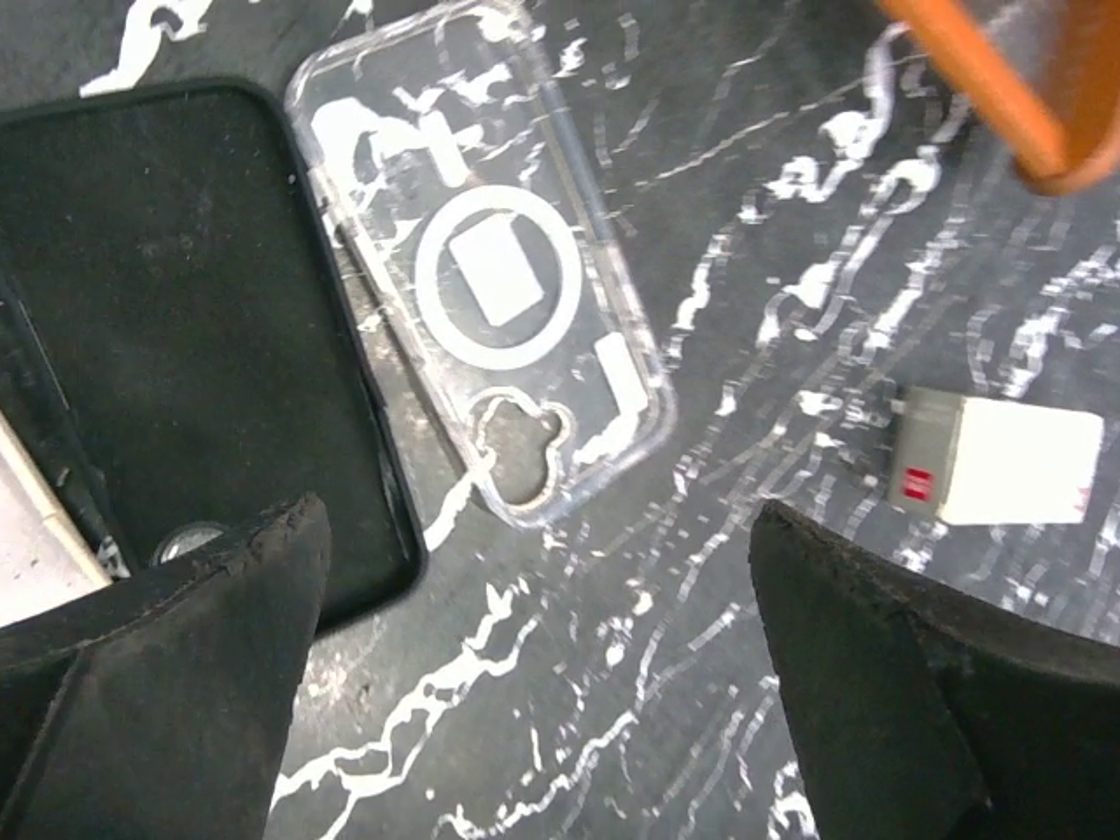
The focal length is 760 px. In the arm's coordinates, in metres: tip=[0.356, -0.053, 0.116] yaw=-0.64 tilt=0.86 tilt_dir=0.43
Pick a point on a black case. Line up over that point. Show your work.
Black case: at (139, 200)
Going straight down, the gripper lands at: (403, 452)
Gap right in the image ≈ -0.064 m
Gap up in the image ≈ 0.067 m
Image right, in the arm's axes = (cos(yaw), sin(yaw)) = (cos(-0.64), sin(-0.64)) = (0.802, -0.597)
Image up, in the arm's axes = (-sin(yaw), cos(yaw)) = (0.597, 0.802)
Move = gap right * image right + gap up * image up = -0.064 * (0.802, -0.597) + 0.067 * (0.597, 0.802) = (-0.011, 0.092) m
Target = tip + move = (0.356, -0.053) + (-0.011, 0.092) = (0.345, 0.039) m
Distance to move = sqrt((-0.011)^2 + 0.092^2) = 0.093 m
Lined up already (within 0.02 m)? 0.093 >= 0.02, so no
